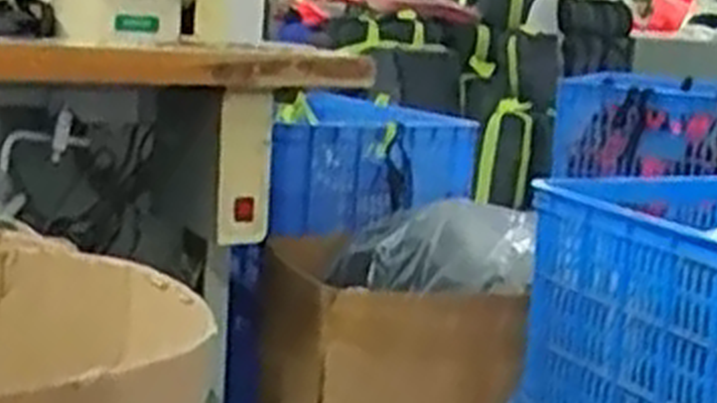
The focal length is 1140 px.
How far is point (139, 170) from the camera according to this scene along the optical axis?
61.80 inches

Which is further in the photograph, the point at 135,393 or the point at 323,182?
the point at 323,182

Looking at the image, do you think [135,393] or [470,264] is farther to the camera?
[470,264]

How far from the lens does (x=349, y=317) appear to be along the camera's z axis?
154.2cm

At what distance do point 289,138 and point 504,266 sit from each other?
1.752 ft

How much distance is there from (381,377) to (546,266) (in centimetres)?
26.6

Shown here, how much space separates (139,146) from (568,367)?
654 mm

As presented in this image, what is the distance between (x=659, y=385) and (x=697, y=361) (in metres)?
0.070

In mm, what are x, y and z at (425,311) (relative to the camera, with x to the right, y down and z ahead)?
(88, 142, 1481)

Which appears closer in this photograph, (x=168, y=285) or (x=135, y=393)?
(x=135, y=393)

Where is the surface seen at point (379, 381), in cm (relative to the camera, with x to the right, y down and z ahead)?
(2.9, 24.0, 152.4)

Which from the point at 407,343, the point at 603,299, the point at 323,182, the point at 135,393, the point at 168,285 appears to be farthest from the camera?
the point at 323,182

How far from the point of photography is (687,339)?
1.230 metres

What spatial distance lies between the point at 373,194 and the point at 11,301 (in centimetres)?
101.1

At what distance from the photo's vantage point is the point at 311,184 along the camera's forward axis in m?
1.943

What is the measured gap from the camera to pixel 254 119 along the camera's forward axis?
136.9 centimetres

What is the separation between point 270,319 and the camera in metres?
1.654

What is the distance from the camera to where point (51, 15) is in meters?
1.364

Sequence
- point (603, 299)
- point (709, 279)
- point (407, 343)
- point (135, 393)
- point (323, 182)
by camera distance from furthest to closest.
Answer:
point (323, 182), point (407, 343), point (603, 299), point (709, 279), point (135, 393)

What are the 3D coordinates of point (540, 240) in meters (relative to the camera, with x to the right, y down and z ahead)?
(0.235, 0.051, 1.465)

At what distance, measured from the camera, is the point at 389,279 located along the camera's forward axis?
1.573m

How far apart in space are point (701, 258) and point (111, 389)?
791 millimetres

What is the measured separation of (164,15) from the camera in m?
1.370
